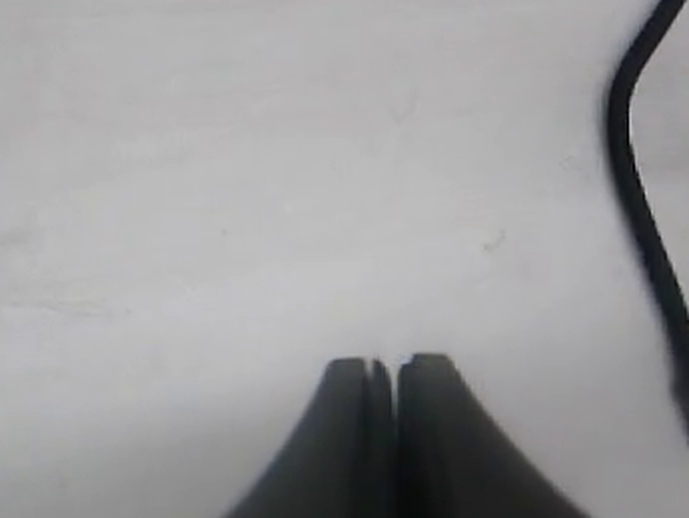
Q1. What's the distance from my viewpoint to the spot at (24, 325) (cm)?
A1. 27cm

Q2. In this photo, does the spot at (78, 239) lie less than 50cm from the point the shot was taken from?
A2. yes

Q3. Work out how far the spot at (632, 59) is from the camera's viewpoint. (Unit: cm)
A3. 30cm

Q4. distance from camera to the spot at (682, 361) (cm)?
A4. 29cm

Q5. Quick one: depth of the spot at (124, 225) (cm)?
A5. 28cm

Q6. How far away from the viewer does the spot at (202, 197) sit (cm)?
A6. 28cm

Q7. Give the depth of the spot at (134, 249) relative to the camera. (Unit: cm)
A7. 28cm

